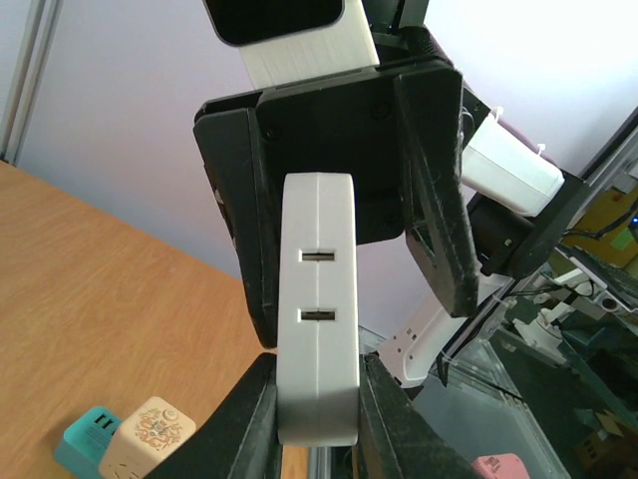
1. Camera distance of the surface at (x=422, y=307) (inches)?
roughly 20.0 inches
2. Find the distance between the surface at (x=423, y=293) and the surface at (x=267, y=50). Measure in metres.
roughly 0.802 metres
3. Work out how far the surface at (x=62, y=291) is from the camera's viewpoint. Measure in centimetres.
roughly 54.1 centimetres
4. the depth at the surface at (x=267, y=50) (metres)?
roughly 0.134 metres
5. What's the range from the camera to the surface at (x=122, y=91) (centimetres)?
roughly 71.6 centimetres
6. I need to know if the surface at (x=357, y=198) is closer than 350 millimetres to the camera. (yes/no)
yes
